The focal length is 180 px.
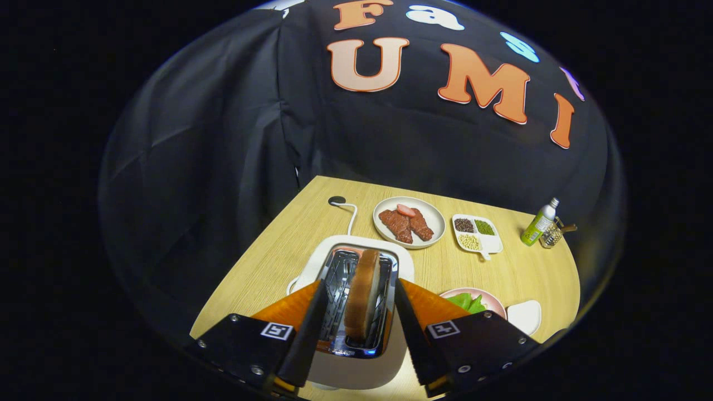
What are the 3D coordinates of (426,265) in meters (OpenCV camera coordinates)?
(0.152, 0.153, 0.383)

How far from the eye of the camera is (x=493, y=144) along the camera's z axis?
529 mm

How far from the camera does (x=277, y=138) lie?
0.709m

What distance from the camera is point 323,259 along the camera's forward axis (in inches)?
7.93

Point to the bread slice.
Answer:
[362,301]

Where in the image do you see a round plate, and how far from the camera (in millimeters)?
(434, 216), 519 millimeters

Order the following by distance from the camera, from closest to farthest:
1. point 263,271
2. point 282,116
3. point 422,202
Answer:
point 263,271
point 422,202
point 282,116

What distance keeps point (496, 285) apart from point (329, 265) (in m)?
0.411

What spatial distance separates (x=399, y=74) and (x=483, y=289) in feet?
2.648

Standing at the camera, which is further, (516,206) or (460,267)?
(516,206)

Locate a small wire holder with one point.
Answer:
[551,235]

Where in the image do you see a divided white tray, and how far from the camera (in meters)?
(493, 241), 0.425 meters

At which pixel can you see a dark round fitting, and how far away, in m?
(336,200), 0.575 m

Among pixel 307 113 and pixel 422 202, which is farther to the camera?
pixel 307 113

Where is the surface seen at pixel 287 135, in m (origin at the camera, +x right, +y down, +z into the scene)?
(-0.339, -0.385, 0.735)

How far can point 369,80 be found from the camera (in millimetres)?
533

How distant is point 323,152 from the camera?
33.38 inches

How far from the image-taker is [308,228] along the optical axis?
18.33 inches

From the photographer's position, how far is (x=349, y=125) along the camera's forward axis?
0.706m

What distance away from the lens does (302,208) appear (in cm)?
53.3

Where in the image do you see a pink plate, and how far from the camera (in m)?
(490, 298), 0.261 m

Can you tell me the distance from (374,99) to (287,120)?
0.401 m

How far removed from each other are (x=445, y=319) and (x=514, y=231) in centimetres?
65.8
